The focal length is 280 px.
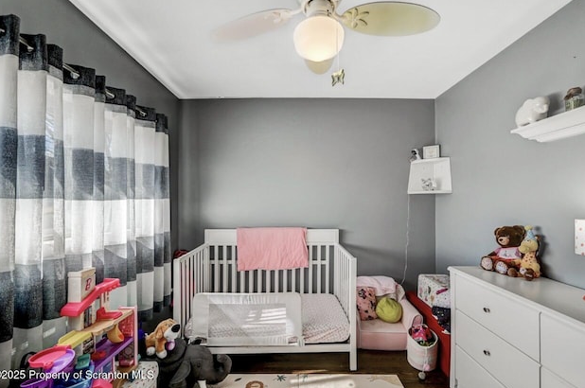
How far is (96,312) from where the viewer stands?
1.49 meters

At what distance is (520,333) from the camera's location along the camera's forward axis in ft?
4.47

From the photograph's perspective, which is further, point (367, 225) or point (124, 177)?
point (367, 225)

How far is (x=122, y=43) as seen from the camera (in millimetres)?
1900

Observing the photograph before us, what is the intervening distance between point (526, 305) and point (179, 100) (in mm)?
3232

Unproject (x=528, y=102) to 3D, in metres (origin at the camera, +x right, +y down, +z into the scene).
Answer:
(1.36, -0.53, 1.63)

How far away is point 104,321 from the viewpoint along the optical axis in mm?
1482

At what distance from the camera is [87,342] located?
140cm

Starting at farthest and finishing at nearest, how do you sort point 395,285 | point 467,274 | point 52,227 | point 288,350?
point 395,285 → point 288,350 → point 467,274 → point 52,227

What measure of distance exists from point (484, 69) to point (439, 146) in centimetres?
87

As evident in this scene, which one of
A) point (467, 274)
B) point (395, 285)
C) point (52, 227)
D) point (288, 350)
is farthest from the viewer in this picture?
point (395, 285)

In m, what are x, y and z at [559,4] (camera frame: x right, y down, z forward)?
(1.45, -1.03, 1.53)

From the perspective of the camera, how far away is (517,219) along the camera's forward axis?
75.1 inches

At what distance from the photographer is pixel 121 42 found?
6.19 ft

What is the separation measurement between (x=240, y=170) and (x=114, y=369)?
1966mm

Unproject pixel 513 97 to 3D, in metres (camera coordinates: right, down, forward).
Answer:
(1.50, -0.66, 1.92)

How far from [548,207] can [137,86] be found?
2.90 m

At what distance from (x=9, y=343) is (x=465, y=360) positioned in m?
2.32

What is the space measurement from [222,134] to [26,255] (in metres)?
2.09

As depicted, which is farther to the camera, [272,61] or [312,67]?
[272,61]

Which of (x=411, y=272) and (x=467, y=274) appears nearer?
(x=467, y=274)

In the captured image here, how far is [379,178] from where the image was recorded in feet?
10.0

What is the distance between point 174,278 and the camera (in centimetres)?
205
